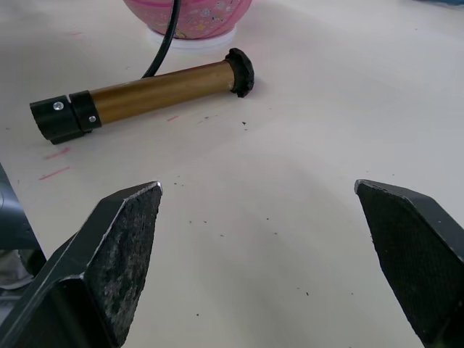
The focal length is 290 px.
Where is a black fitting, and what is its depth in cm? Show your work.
Location: (63, 121)
Endpoints: (38, 125), (94, 107)
Size in the image = √((94 − 38)² + (125 − 107)²) = 59 px
Actual size ≈ 4.0 cm
Depth = focal length × actual size ÷ size in the image = 290 × 4.0 ÷ 59 = 19.7 cm
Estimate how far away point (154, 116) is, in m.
0.257
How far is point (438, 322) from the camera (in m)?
0.063
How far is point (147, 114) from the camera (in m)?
0.258
